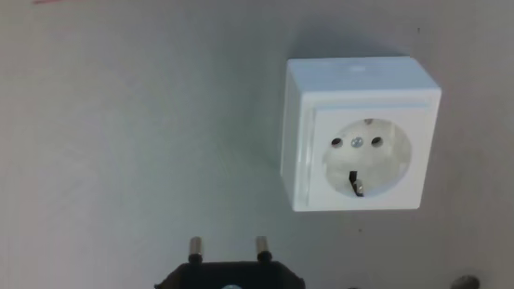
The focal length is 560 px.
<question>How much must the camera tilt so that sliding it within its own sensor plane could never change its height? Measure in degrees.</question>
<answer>roughly 25 deg</answer>
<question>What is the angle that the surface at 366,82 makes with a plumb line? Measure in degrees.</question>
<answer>roughly 3 deg</answer>
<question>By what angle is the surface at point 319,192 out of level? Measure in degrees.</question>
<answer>roughly 2 deg</answer>
